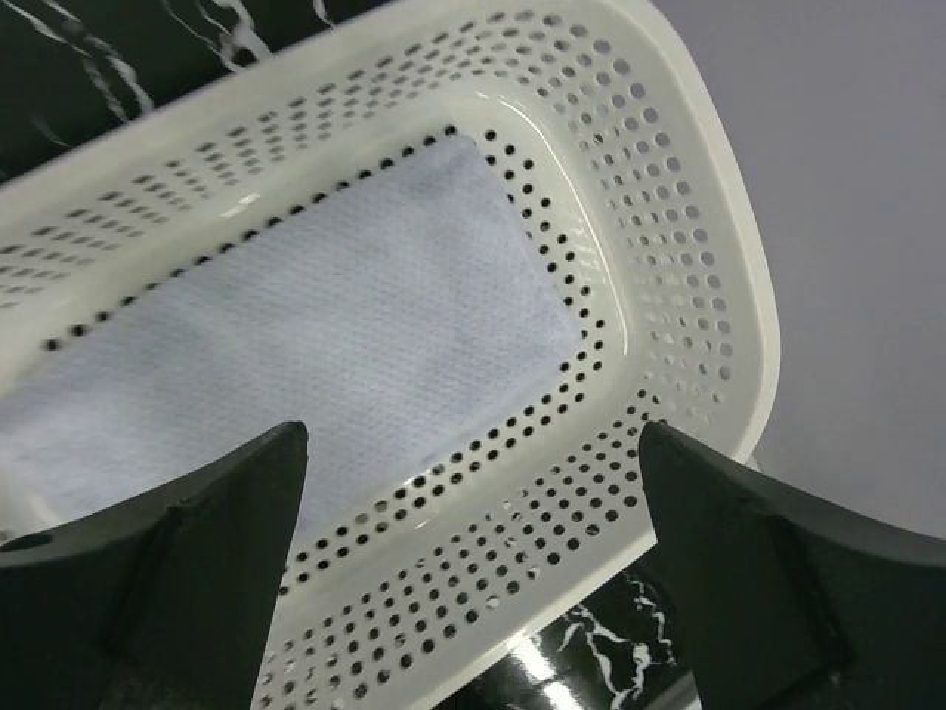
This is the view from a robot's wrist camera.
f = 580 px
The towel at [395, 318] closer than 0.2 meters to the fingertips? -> Yes.
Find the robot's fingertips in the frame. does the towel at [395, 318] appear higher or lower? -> Higher.
